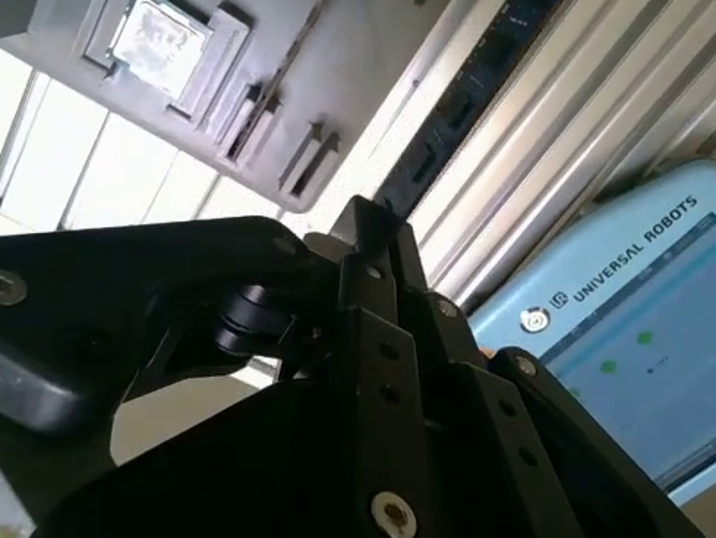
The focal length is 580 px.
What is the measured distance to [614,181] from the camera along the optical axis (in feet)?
1.065

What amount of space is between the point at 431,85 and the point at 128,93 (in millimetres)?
151

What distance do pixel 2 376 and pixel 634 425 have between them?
1.294ft

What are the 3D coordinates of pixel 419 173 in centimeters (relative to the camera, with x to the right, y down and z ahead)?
(1.6, -2.5, 15.0)

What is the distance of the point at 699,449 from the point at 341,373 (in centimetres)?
39.8

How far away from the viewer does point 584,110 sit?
30.4 cm

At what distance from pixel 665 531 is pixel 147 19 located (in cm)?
26.7

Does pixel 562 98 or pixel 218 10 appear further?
pixel 562 98

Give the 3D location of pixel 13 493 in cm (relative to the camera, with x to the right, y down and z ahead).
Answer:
(-3.6, 2.4, 6.1)

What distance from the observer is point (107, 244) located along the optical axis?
8.8cm

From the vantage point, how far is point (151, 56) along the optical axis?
26.3 centimetres

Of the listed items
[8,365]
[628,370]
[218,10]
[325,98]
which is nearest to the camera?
[8,365]

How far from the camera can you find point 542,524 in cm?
6.9

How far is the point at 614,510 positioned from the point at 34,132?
1.024 feet

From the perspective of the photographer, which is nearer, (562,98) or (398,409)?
(398,409)

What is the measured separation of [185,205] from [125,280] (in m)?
0.248

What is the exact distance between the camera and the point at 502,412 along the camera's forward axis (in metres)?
0.088

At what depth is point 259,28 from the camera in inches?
10.58

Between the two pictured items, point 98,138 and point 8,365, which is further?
point 98,138

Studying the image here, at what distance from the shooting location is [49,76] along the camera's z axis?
10.89 inches

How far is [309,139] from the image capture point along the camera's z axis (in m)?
0.282

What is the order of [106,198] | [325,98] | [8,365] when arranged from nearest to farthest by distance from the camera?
[8,365] < [325,98] < [106,198]

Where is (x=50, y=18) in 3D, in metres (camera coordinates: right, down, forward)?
(-0.142, -0.116, 0.262)
